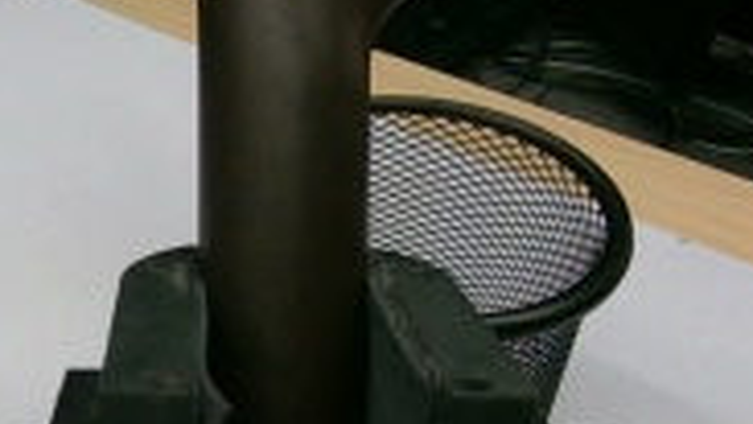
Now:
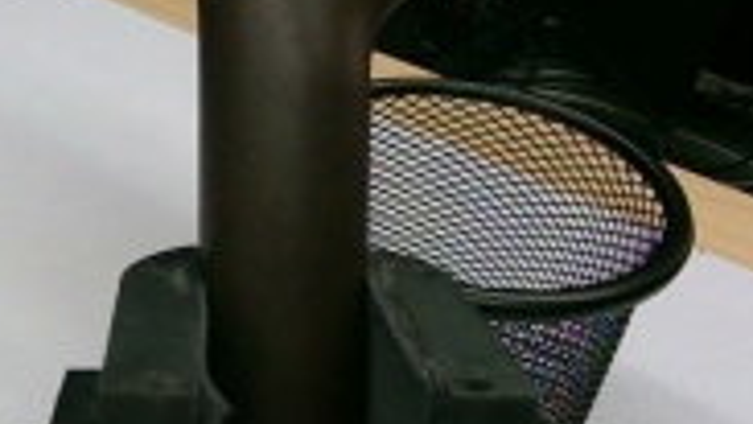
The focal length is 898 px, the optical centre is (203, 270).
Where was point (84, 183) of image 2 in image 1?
[76, 197]
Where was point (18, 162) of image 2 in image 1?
[12, 179]
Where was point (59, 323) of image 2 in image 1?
[52, 340]
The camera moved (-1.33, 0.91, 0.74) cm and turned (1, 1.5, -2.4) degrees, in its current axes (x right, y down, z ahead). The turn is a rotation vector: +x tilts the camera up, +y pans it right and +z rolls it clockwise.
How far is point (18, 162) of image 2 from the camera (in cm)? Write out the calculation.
In image 1: (12, 179)
Lens distortion: small
Corrected for the turn = (12, 179) rotated by (-1, -1.5, 2.4) degrees = (-9, 186)
Disparity in x = -9 − 18 = -27 px
Pixels from centre = -9 − 203 = -212 px
Depth = (focal length × move right − pixels from centre × move ahead) / disparity = (898 × (-1.33) − (-212) × 0.74) / (-27) = (-1194.34 − (-156.88)) / (-27) = -1037.46 / (-27) = 38.4 cm
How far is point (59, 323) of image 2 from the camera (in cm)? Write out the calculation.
In image 1: (52, 340)
Lens distortion: small
Corrected for the turn = (52, 340) rotated by (-1, -1.5, 2.4) degrees = (24, 349)
Disparity in x = 24 − 59 = -35 px
Pixels from centre = 24 − 203 = -179 px
Depth = (focal length × move right − pixels from centre × move ahead) / disparity = (898 × (-1.33) − (-179) × 0.74) / (-35) = (-1194.34 − (-132.46)) / (-35) = -1061.88 / (-35) = 30.3 cm
